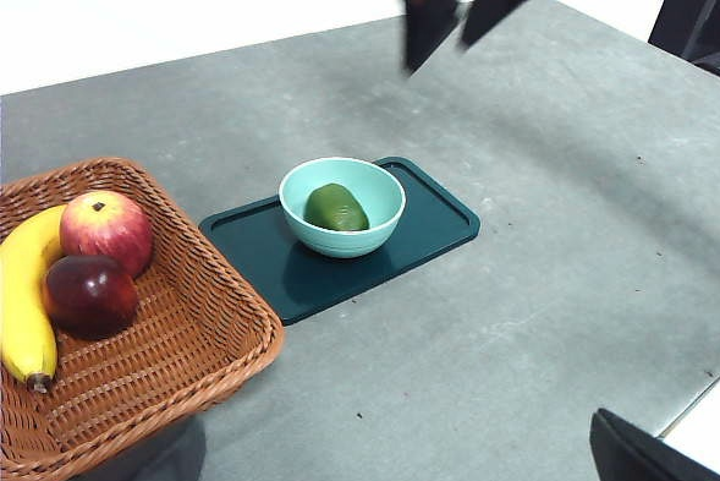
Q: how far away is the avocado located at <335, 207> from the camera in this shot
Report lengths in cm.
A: 52.8 centimeters
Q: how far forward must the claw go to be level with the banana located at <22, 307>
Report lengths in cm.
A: 27.3 centimeters
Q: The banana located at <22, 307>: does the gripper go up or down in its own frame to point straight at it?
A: Down
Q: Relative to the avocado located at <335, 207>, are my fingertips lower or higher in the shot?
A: Lower
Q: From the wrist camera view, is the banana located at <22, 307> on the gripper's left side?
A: Yep
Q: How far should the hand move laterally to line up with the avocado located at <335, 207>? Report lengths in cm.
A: Left 6.3 centimeters
